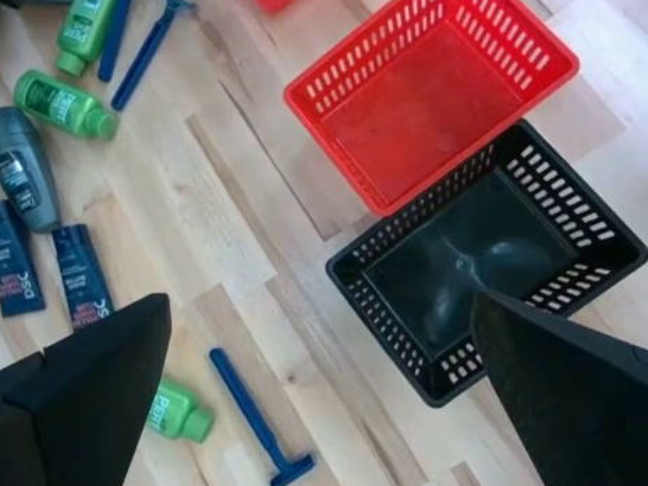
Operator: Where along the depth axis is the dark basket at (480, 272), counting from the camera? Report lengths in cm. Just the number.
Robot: 33.1
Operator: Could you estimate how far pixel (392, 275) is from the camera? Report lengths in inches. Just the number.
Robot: 13.4
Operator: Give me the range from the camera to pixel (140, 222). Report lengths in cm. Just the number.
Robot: 37.9
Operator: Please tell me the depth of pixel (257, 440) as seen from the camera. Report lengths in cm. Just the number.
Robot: 34.7
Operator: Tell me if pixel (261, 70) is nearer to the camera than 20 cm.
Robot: No.
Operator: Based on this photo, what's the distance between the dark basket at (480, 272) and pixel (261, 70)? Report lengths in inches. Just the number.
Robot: 9.3
